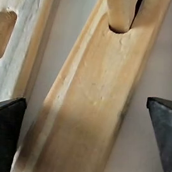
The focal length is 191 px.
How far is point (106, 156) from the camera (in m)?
0.088
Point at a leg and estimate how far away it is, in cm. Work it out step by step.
Pixel: (100, 65)
Edges: (66, 60), (135, 86)
Apparent span = sqrt((135 - 66)**2 + (86 - 60)**2) = 74 px
Physical span ~ 4.0 cm
Distance from the camera = focal length * physical span / apparent span = 191 * 4.0 / 74 = 10.3 cm
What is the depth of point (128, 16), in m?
0.097
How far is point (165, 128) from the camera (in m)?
0.080
